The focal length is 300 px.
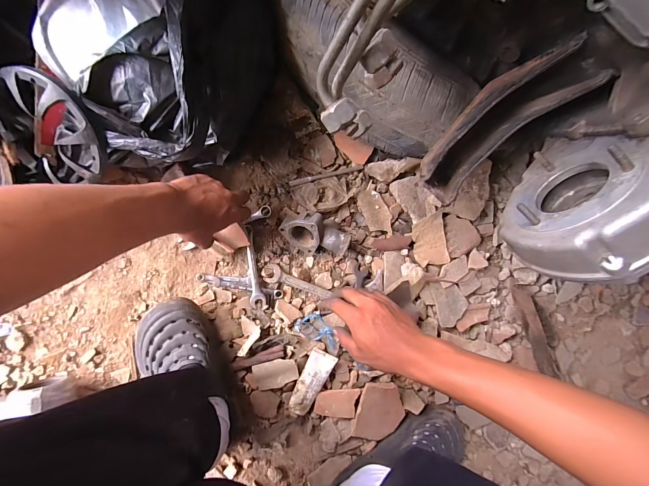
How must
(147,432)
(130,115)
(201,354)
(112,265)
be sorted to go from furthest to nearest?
(112,265)
(201,354)
(130,115)
(147,432)

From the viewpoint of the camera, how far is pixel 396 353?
0.37 metres

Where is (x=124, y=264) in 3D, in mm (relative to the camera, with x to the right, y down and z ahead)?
(-333, 36, 502)

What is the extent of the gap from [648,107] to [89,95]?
0.61m

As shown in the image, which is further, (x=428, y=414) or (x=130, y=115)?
(x=428, y=414)

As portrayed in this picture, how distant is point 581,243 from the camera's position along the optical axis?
0.903 ft

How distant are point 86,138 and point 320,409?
21.03 inches

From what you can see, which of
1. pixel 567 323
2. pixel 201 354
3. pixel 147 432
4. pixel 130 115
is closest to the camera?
pixel 147 432

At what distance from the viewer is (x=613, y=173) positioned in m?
0.29

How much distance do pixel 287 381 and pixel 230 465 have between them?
169 mm

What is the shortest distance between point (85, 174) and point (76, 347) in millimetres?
285

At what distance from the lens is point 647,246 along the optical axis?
0.841 feet

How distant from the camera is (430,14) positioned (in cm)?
40.4

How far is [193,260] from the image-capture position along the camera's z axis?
1.703 ft

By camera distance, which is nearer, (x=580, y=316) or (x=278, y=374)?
(x=278, y=374)

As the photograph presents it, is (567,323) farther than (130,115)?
Yes

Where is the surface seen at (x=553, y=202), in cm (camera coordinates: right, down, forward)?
(28.2, -4.9, 37.2)

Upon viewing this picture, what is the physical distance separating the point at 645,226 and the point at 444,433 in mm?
441

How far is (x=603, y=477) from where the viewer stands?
0.795ft

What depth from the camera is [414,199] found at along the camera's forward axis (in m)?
0.56

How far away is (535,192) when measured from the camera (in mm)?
360

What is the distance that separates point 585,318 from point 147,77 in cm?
86.6

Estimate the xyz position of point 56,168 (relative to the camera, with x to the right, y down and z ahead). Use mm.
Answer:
(-381, -106, 430)
